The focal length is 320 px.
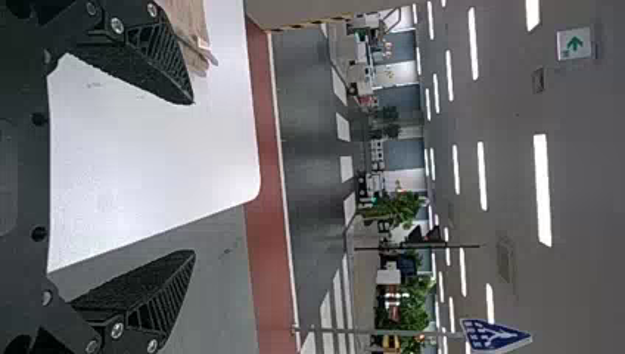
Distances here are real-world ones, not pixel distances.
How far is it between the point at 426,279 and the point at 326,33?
9469 mm

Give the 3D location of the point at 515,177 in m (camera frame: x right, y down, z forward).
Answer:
(2.738, 0.028, 4.400)

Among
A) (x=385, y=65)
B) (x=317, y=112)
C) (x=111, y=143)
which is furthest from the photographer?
(x=385, y=65)

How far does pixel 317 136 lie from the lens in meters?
4.876

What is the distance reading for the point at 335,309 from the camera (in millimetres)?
4886

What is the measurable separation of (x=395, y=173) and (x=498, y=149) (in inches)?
251.62

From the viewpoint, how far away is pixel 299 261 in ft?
11.503

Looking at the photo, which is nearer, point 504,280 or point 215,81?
point 215,81

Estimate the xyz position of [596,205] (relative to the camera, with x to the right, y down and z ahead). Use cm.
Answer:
(236.2, 25.4, 268.6)

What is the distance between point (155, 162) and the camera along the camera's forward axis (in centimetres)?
33.5

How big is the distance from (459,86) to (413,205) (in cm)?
355.7

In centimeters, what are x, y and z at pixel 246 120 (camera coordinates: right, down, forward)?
(-12.1, -9.5, 55.0)

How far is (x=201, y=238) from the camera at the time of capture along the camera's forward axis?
1.734 m

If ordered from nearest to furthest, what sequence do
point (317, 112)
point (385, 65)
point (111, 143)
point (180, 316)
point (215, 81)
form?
point (111, 143) < point (215, 81) < point (180, 316) < point (317, 112) < point (385, 65)

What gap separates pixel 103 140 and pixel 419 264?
12.708 meters

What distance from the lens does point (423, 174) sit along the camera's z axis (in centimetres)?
1109.2

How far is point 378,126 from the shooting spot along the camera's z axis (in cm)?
1110.1

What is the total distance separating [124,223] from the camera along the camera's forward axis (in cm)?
29.2

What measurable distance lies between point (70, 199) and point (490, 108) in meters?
6.021

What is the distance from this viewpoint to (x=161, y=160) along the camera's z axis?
343 millimetres

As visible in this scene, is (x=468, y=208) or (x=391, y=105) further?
(x=391, y=105)

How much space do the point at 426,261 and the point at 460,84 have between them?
704.3 centimetres
